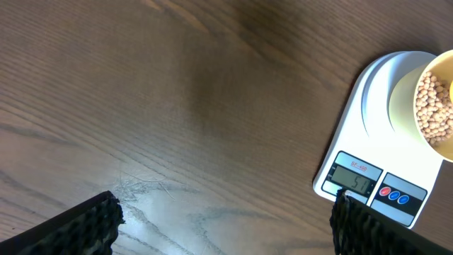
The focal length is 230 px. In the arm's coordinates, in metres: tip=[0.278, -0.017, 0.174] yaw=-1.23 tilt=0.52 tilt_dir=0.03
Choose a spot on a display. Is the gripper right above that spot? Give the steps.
Display: pixel (351, 180)
Where the gripper would land: (200, 162)
Gap right in the picture ≈ 0.184 m
Gap up in the picture ≈ -0.022 m
Picture right, in the arm's axes = (cos(yaw), sin(yaw)) = (cos(-1.23), sin(-1.23)) = (0.334, -0.942)
Picture up, in the arm's axes = (-sin(yaw), cos(yaw)) = (0.942, 0.334)
Move = gap right × picture right + gap up × picture up = 0.184 × (0.334, -0.942) + (-0.022) × (0.942, 0.334) = (0.041, -0.181) m
Goal = tip + move = (0.278, -0.017) + (0.041, -0.181) = (0.319, -0.198) m
Distance to move = √(0.041² + (-0.181)²) = 0.186 m
Lined up (within 0.02 m)? 0.186 ≥ 0.02, so no
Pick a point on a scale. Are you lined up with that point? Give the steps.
Scale: pixel (371, 166)
Where the gripper would land: (200, 162)
Gap right in the picture ≈ 0.211 m
Gap up in the picture ≈ -0.005 m
Picture right, in the arm's axes = (cos(yaw), sin(yaw)) = (cos(-1.23), sin(-1.23)) = (0.334, -0.942)
Picture up, in the arm's axes = (-sin(yaw), cos(yaw)) = (0.942, 0.334)
Move = gap right × picture right + gap up × picture up = 0.211 × (0.334, -0.942) + (-0.005) × (0.942, 0.334) = (0.066, -0.200) m
Goal = tip + move = (0.278, -0.017) + (0.066, -0.200) = (0.344, -0.217) m
Distance to move = √(0.066² + (-0.200)²) = 0.211 m
Lined up (within 0.02 m)? 0.211 ≥ 0.02, so no
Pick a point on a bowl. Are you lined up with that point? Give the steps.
Bowl: pixel (403, 96)
Where the gripper would land: (200, 162)
Gap right in the picture ≈ 0.211 m
Gap up in the picture ≈ 0.075 m
Picture right, in the arm's axes = (cos(yaw), sin(yaw)) = (cos(-1.23), sin(-1.23)) = (0.334, -0.942)
Picture up, in the arm's axes = (-sin(yaw), cos(yaw)) = (0.942, 0.334)
Move = gap right × picture right + gap up × picture up = 0.211 × (0.334, -0.942) + 0.075 × (0.942, 0.334) = (0.141, -0.174) m
Goal = tip + move = (0.278, -0.017) + (0.141, -0.174) = (0.419, -0.191) m
Distance to move = √(0.141² + (-0.174)²) = 0.224 m
Lined up (within 0.02 m)? 0.224 ≥ 0.02, so no
